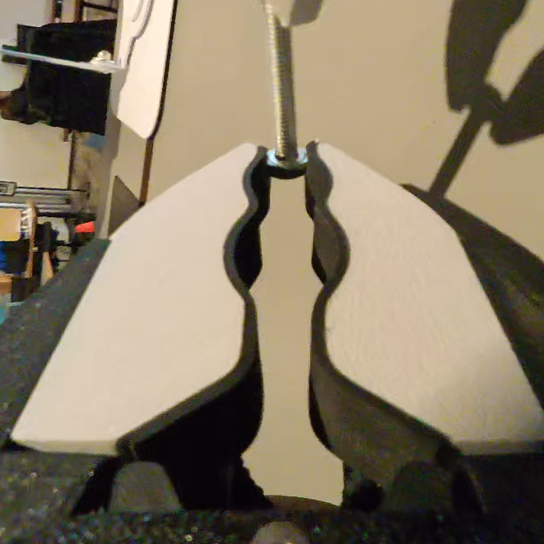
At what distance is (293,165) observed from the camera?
0.394 feet

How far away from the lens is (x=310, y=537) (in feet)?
0.18

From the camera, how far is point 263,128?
23.0 cm

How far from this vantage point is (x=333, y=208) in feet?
0.34

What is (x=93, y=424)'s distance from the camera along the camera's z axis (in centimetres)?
7.0

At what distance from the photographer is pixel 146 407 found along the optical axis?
71mm

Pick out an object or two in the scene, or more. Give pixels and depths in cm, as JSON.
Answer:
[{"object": "small silver nut", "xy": [285, 163], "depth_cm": 12.0}, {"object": "threaded bolt", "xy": [280, 76], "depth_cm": 10.6}]

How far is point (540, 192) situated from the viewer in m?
0.12
